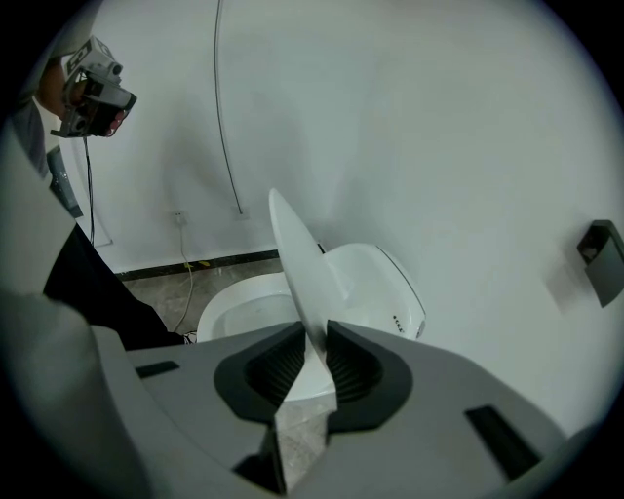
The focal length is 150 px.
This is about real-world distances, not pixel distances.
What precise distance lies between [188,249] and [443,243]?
125.9 centimetres

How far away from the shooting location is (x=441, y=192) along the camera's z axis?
41.4 centimetres

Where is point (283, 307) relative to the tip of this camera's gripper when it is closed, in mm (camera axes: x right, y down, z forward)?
(-90, 121, 317)

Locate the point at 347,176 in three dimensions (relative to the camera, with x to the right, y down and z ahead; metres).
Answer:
(0.194, -0.442, 0.830)

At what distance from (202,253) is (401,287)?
103.5cm

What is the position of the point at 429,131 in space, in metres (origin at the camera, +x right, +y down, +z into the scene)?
(0.429, -0.449, 0.381)

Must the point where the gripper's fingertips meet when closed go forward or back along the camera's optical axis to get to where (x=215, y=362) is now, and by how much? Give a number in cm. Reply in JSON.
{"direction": "back", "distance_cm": 6.0}

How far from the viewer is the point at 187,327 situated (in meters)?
0.609

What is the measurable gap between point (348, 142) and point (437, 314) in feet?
3.117

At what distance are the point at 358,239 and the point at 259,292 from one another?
24.08 inches

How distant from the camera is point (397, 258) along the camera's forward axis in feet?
2.042

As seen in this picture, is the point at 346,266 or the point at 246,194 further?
the point at 246,194

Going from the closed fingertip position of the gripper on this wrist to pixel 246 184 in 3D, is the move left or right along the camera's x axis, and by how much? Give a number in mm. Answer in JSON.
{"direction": "left", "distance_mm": 337}

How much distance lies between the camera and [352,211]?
84.4 cm

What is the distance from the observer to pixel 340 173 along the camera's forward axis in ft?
2.789

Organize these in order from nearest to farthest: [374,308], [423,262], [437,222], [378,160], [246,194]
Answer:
1. [374,308]
2. [437,222]
3. [423,262]
4. [378,160]
5. [246,194]

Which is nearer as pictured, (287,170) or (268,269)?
(287,170)

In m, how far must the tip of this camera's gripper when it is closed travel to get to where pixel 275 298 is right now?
0.363

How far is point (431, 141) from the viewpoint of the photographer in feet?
1.281

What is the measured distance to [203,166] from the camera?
0.503m

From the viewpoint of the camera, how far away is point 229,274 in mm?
905

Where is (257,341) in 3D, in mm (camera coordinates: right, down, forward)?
(-32, 51, 71)

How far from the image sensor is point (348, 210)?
2.850 ft

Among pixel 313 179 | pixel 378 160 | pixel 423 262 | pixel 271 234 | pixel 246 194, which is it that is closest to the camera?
pixel 423 262

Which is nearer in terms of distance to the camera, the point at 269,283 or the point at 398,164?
the point at 269,283

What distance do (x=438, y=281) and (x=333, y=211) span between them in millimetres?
746

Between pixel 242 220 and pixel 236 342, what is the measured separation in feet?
2.760
